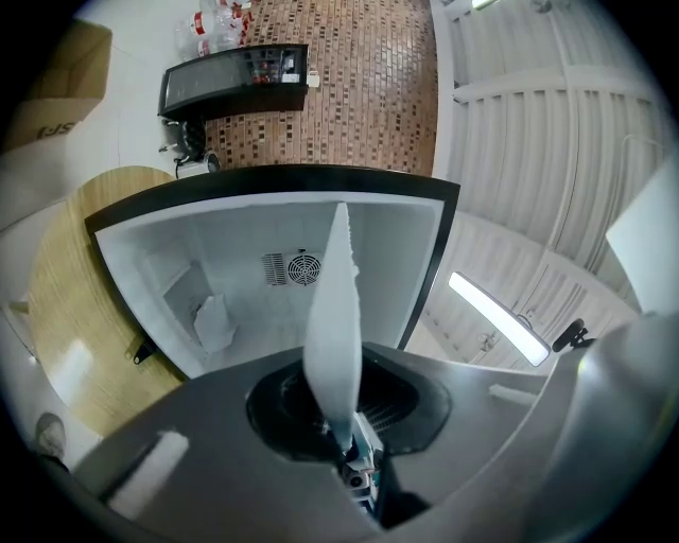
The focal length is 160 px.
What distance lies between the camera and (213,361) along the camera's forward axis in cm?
32.0

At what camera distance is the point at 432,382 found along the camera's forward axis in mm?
54

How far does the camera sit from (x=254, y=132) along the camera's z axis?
1125mm

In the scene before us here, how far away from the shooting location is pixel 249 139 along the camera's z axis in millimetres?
1151
